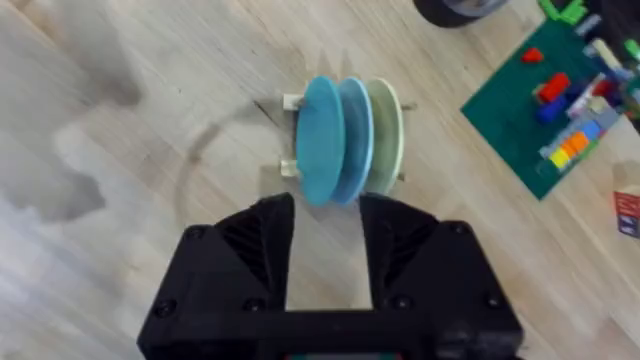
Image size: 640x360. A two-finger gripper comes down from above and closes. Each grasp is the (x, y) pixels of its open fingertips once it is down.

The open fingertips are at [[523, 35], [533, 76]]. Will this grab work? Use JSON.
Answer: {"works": true}

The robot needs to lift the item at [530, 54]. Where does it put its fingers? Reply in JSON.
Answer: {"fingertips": [[522, 44], [532, 68]]}

